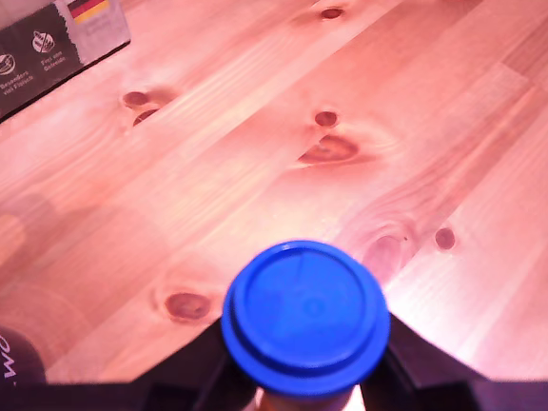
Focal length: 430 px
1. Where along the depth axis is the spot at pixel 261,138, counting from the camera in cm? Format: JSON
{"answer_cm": 28.3}
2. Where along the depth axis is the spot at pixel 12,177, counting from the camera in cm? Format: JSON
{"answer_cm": 26.6}
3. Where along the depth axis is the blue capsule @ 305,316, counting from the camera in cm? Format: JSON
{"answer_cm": 8.2}
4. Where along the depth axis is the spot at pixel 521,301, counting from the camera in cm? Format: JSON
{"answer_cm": 23.3}
